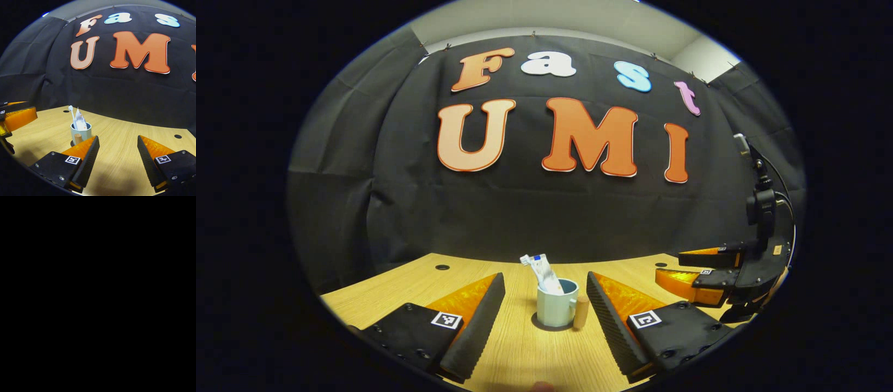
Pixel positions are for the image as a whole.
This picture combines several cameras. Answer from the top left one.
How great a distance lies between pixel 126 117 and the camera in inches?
22.61

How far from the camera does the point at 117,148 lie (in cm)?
31.7

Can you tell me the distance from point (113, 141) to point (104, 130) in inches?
4.80

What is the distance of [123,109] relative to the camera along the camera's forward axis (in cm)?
56.4

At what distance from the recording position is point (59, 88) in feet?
2.603

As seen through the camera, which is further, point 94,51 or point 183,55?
point 94,51

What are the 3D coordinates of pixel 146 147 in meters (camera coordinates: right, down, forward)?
(0.059, 0.074, 0.084)

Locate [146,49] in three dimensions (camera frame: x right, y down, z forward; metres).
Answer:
(0.251, -0.315, 0.360)

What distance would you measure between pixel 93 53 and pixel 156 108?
0.585 m

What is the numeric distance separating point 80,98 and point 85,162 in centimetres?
67.9

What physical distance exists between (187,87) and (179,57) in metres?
0.205

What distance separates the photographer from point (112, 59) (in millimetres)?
483

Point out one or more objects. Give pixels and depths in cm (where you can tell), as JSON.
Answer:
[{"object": "wood-grain desktop", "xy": [121, 166], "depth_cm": 20.1}, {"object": "booth wall", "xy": [132, 98], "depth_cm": 50.3}, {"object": "handle", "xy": [77, 138], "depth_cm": 24.3}, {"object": "toothbrush", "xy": [71, 109]}]

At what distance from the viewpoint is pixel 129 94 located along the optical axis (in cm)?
50.8

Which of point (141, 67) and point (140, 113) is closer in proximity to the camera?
point (141, 67)

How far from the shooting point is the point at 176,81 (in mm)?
330

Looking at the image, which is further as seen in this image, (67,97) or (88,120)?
(67,97)

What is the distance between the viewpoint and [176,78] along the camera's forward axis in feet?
1.061
